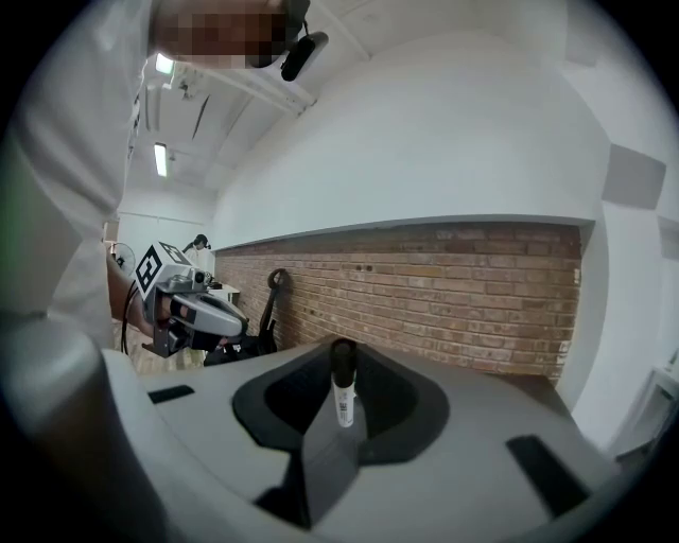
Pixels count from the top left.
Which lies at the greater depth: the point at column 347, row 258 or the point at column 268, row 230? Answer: The point at column 268, row 230.
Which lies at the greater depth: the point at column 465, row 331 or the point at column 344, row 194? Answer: The point at column 344, row 194.
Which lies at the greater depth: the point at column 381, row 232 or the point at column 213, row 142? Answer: The point at column 213, row 142.
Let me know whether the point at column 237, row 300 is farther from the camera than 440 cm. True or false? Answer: False.
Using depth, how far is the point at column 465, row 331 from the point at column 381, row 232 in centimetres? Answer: 64.6 cm.
